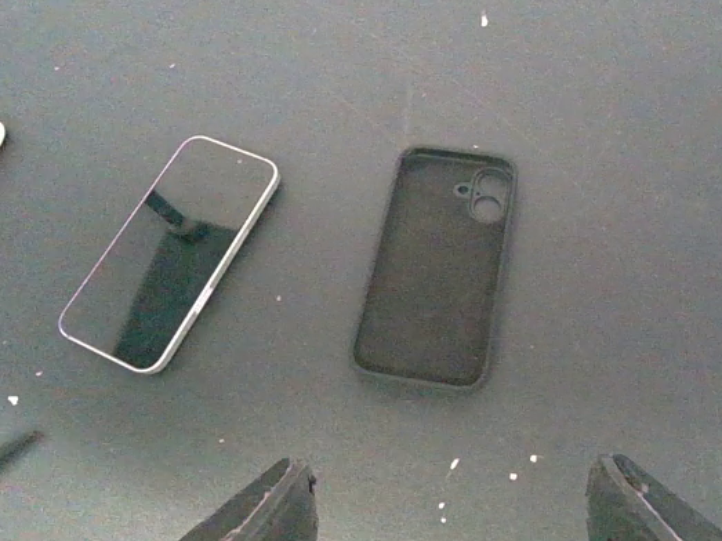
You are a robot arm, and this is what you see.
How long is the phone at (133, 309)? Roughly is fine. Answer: ~6 inches
